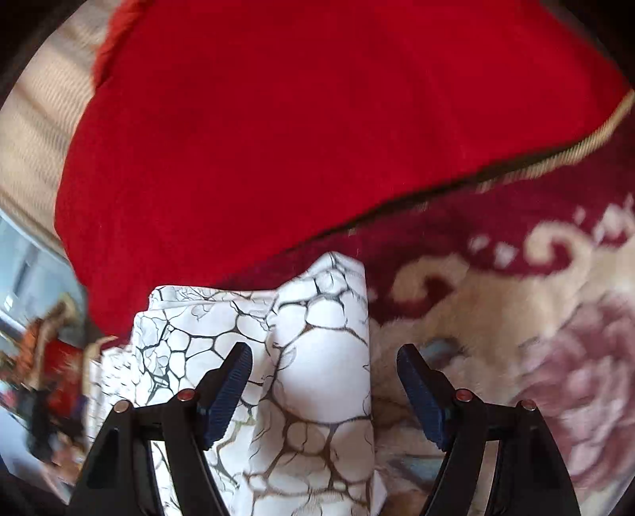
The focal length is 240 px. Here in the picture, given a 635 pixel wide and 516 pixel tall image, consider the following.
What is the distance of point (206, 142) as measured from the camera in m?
0.215

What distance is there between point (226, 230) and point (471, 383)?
266 mm

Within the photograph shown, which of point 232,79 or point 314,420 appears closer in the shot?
point 314,420

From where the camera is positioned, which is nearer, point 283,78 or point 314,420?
point 314,420

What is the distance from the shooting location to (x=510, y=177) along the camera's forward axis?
14.8cm

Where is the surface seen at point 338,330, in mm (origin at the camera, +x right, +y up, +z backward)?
(9, -25, -119)

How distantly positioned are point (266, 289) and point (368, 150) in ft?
0.528

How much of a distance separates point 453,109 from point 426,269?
13.1 centimetres

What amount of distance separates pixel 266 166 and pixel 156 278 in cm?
27.6

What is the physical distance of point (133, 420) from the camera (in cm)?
6.0

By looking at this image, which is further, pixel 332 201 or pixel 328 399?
pixel 332 201

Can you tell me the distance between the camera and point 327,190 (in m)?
0.204

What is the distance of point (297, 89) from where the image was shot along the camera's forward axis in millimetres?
164

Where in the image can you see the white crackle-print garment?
(318, 357)

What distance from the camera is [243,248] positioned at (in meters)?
0.261

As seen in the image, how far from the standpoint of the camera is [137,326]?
0.497ft

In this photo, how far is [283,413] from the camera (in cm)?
10.1

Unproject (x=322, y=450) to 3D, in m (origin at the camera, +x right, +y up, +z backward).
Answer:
(0.001, -0.074, -0.087)
